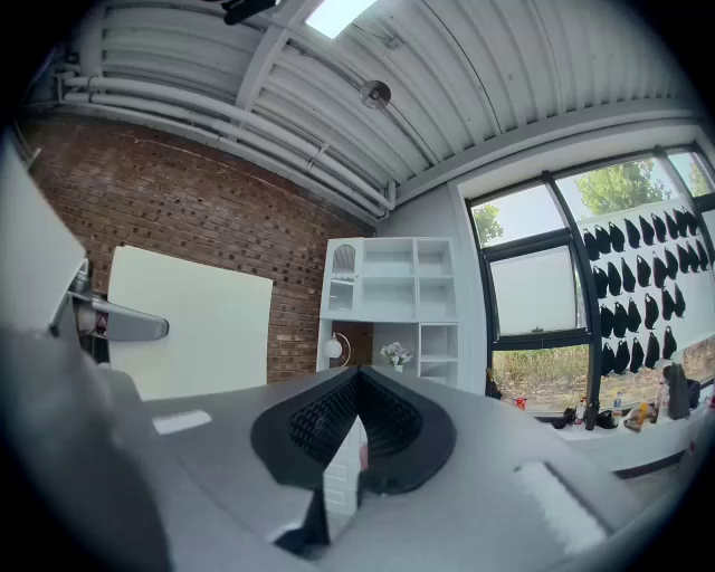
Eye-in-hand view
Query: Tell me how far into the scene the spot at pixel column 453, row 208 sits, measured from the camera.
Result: 144 cm.
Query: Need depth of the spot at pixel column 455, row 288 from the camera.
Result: 108 cm.
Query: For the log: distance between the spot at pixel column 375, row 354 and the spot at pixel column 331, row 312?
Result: 91 cm.
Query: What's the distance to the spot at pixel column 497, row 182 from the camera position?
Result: 127 cm.
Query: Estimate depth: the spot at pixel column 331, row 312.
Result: 117 cm.
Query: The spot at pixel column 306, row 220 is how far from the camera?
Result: 148 cm.
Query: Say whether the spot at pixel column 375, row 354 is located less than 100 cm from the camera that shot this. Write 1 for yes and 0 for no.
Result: 0
